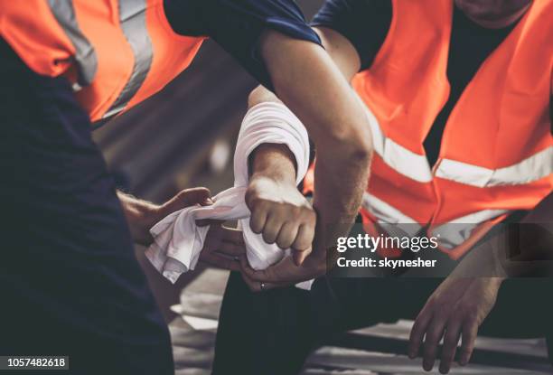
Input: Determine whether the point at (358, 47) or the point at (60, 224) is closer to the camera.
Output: The point at (60, 224)
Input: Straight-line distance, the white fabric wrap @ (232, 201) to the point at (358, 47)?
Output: Around 0.44 meters
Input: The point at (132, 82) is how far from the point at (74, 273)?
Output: Around 0.27 meters
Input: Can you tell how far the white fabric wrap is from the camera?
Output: Around 1.99 meters
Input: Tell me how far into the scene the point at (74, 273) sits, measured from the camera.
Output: Around 1.85 meters
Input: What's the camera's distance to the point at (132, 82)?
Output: Around 1.85 meters
